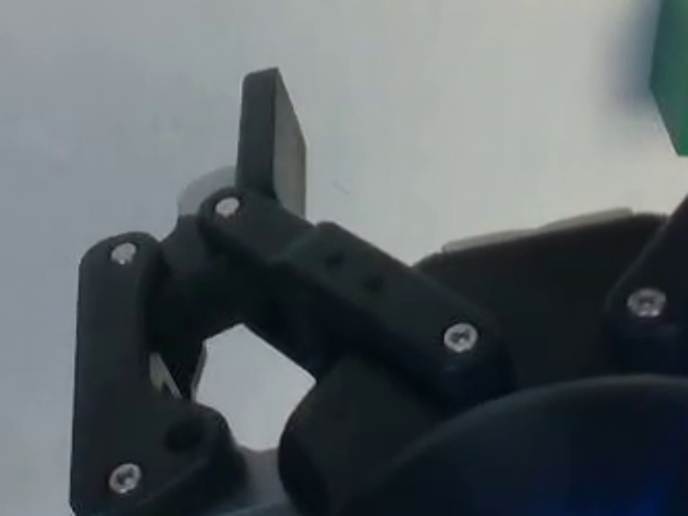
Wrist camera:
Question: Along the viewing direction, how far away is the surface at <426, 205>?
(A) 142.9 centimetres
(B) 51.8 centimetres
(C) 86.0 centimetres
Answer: (B) 51.8 centimetres

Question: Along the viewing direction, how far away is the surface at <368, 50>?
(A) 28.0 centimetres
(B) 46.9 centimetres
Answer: (B) 46.9 centimetres

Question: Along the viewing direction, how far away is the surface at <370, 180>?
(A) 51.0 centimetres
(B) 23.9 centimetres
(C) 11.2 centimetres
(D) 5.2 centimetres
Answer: (A) 51.0 centimetres

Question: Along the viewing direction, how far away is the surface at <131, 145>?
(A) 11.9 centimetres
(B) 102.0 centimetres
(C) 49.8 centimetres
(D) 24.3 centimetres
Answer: (C) 49.8 centimetres

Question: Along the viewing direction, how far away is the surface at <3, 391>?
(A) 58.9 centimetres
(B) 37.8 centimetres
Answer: (A) 58.9 centimetres

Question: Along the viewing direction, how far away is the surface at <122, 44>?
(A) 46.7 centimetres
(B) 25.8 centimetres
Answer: (A) 46.7 centimetres

